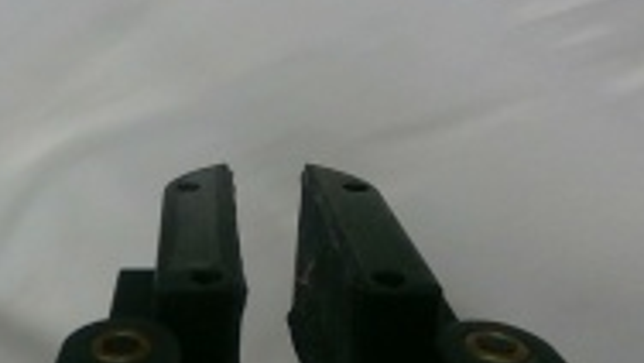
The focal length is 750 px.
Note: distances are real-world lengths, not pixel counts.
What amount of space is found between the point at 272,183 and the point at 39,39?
0.08 metres

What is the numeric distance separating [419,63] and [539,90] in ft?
0.10

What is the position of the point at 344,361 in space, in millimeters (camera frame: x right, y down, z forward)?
(2, 19, 80)

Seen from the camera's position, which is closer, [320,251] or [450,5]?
[320,251]

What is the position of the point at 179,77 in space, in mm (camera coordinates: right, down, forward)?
(-40, -29, 205)

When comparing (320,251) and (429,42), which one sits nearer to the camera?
(320,251)

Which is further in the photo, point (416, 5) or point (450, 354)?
point (416, 5)

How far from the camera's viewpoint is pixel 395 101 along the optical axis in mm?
205

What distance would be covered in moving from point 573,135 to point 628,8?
1.93 inches

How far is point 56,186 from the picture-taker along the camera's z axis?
0.19m

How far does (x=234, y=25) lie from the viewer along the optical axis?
0.21m

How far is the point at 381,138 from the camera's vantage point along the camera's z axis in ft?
0.65

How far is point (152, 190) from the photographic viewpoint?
188mm

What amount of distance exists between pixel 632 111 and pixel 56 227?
0.496 feet

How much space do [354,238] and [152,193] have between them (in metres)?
0.11

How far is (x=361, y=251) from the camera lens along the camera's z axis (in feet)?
0.28

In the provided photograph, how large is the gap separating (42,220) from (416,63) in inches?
4.30

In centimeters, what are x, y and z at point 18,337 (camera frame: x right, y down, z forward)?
(-7.2, 3.7, 16.6)

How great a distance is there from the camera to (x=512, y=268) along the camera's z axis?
0.600 feet

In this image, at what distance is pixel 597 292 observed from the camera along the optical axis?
0.18 m

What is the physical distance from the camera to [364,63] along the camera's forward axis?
21.1 centimetres
